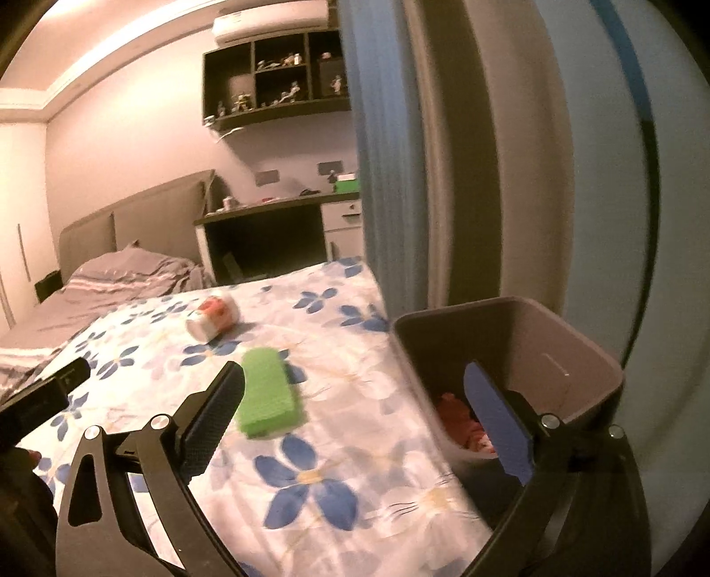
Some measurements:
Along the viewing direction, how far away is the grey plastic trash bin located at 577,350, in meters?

0.252

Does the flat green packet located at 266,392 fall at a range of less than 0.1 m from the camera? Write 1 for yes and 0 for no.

0

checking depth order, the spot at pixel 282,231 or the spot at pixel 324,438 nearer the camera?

spot at pixel 324,438

